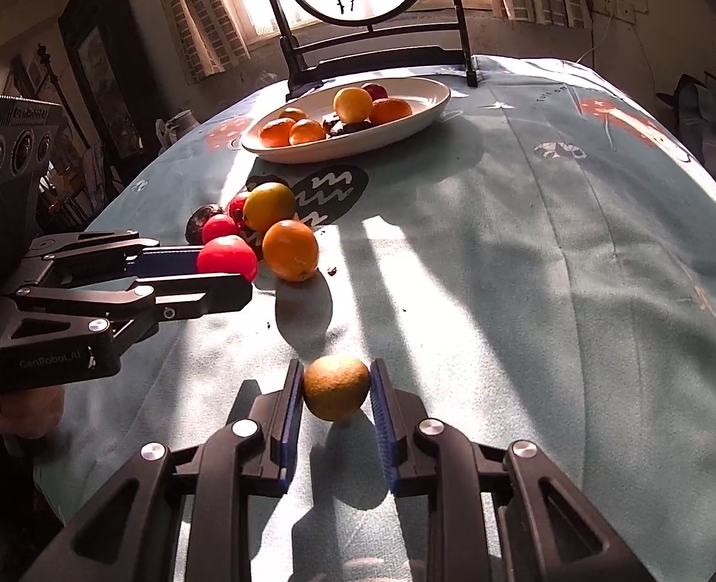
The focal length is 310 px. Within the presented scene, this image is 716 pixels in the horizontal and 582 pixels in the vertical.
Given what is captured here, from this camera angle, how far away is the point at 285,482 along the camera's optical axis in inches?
2.59

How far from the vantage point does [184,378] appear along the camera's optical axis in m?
0.162

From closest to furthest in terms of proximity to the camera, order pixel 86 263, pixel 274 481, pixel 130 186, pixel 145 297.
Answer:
pixel 274 481
pixel 145 297
pixel 86 263
pixel 130 186

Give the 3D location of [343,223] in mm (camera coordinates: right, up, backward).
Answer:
(-10, 49, -224)

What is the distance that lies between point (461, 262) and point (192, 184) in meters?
0.359

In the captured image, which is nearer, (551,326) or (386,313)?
(551,326)

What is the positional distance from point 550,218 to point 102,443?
0.321m

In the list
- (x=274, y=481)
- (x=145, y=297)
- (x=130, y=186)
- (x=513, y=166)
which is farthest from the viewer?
(x=130, y=186)

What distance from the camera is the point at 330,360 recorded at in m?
0.114

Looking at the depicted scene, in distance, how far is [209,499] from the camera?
2.00 inches

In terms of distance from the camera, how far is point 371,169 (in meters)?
0.265

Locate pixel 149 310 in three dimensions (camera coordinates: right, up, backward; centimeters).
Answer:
(-7.7, -0.7, -9.8)

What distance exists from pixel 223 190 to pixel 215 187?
0.024 meters

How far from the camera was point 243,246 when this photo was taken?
142 mm

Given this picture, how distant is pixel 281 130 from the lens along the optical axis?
293mm

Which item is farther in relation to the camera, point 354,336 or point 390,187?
point 390,187

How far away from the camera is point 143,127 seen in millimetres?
1213

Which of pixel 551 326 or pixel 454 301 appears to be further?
pixel 454 301

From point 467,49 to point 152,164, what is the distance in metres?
0.631

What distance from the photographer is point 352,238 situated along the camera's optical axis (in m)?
0.209

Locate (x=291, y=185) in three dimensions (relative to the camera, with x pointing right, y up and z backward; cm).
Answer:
(-6.2, 10.0, -28.1)

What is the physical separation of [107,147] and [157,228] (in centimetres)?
190.9

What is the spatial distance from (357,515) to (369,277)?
12.7 cm
